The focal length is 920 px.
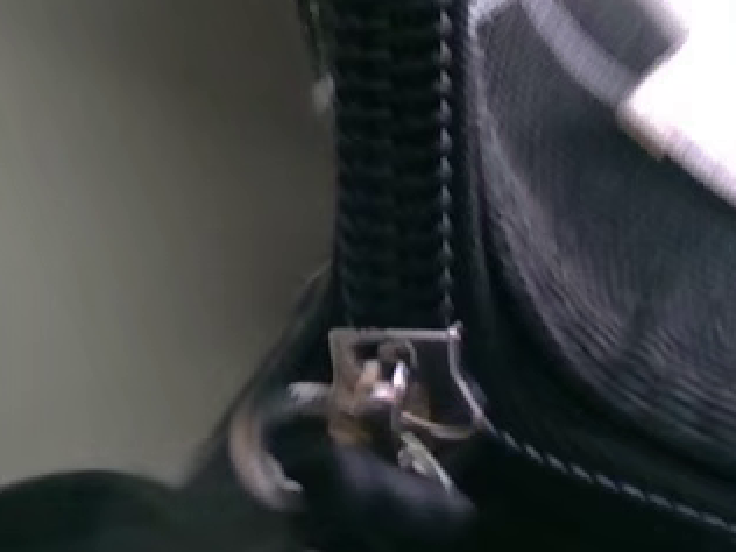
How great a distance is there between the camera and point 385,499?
0.222ft

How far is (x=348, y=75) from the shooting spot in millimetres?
74

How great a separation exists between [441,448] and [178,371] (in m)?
0.061

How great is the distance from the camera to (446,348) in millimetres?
73

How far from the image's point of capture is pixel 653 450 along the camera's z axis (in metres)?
0.072

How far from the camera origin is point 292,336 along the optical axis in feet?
0.259

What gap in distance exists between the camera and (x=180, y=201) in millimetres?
130

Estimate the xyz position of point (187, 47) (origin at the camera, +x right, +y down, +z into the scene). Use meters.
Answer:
(-0.026, -0.033, 0.136)

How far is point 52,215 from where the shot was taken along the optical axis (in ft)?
0.390

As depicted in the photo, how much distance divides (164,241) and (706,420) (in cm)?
7.8

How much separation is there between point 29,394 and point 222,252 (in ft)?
0.105

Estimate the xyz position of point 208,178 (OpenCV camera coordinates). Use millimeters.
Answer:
(-22, -14, 133)

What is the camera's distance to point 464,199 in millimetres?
75

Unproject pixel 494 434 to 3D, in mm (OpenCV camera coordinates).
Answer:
(10, 12, 72)

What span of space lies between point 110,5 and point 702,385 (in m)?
0.095

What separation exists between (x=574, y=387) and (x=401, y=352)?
0.015 m

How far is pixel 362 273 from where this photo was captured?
76mm

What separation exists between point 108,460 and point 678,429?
0.072 metres
